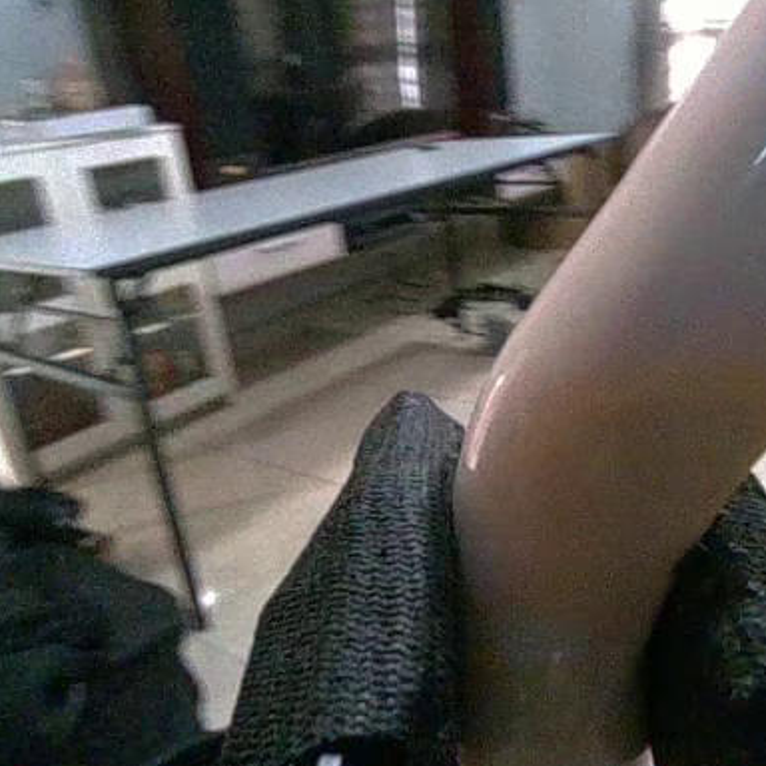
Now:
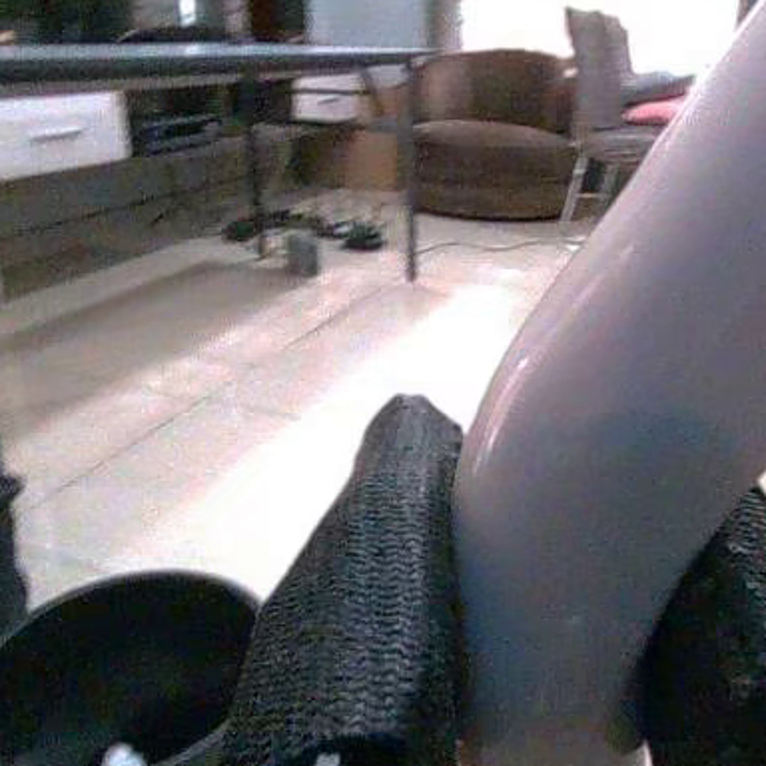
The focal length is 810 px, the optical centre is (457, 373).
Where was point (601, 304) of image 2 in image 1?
moved
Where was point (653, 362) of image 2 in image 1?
moved
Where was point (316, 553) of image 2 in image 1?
on the gripper
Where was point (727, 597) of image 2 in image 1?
on the gripper
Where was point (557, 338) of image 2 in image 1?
moved
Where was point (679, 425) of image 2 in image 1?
moved
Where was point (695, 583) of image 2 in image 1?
on the gripper
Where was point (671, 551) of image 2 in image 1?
on the gripper
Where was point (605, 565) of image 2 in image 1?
moved
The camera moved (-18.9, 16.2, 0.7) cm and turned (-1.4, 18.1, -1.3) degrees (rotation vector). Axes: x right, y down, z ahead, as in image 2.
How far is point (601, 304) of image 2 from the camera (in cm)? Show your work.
Same point in image 1: it moved, so can't triangulate
Depth by eye ≈ 6.3 cm
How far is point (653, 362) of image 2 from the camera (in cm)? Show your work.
Same point in image 1: it moved, so can't triangulate
Depth by eye ≈ 6.1 cm
